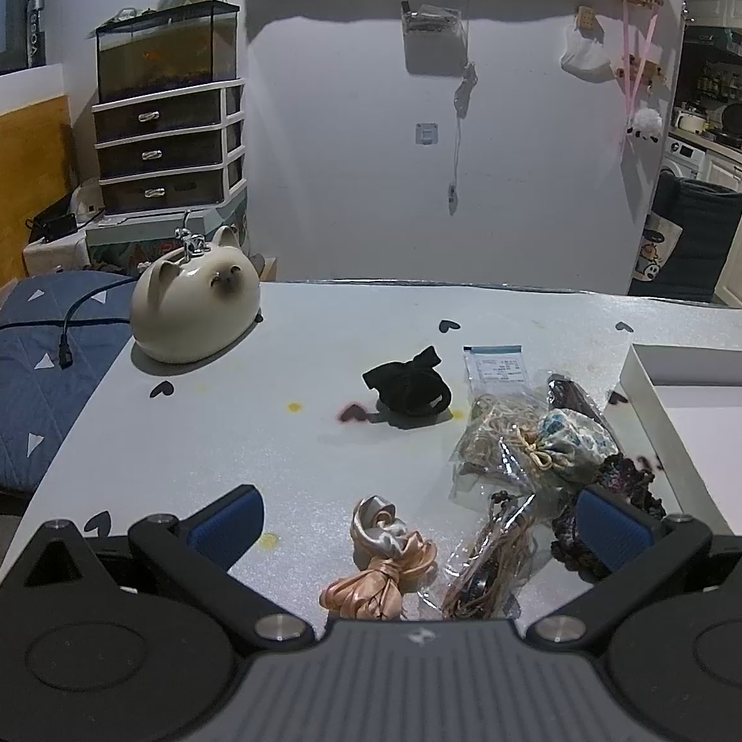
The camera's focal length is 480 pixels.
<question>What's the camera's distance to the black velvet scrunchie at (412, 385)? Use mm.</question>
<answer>449mm</answer>
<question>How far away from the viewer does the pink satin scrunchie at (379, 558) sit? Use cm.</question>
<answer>31cm</answer>
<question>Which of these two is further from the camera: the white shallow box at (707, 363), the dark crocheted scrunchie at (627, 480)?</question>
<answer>the white shallow box</answer>
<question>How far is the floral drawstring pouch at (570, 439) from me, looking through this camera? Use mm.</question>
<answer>354mm</answer>
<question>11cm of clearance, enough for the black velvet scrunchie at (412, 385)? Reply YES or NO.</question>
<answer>YES</answer>
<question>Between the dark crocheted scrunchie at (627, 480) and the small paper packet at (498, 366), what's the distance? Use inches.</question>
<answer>9in</answer>
